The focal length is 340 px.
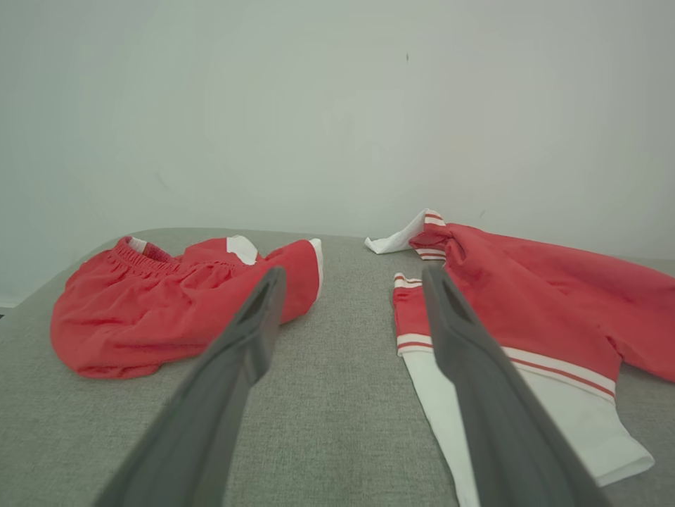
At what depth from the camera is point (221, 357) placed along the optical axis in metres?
0.075

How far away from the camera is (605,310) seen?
33.8 centimetres

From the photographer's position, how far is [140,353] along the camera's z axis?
0.238m

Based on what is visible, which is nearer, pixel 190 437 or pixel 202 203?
pixel 190 437

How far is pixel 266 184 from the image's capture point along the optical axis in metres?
0.625

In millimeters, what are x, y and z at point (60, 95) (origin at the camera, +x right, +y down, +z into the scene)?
(-458, -262, 567)

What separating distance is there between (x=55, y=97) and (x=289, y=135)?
0.391 meters

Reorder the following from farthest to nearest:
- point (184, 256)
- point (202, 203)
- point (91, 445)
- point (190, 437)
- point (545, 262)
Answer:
1. point (202, 203)
2. point (545, 262)
3. point (184, 256)
4. point (91, 445)
5. point (190, 437)

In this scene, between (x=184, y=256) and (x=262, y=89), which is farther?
(x=262, y=89)

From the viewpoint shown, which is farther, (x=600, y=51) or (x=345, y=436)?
(x=600, y=51)

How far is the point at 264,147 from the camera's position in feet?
1.973

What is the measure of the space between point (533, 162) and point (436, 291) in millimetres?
633

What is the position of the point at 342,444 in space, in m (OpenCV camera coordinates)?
(0.003, 0.122, 0.208)

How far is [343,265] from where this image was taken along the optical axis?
1.308 ft

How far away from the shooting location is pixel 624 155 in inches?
23.55

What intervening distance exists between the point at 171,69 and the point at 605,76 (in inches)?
28.32

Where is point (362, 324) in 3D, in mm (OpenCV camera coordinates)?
(23, 64, 302)

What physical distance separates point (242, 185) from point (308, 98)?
19.1cm

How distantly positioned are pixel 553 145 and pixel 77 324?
723 millimetres

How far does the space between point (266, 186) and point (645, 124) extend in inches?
27.43

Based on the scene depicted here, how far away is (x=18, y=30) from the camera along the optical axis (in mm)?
528

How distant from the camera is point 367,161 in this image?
609 millimetres

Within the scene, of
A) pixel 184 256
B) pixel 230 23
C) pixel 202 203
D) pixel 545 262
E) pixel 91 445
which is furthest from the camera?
pixel 202 203
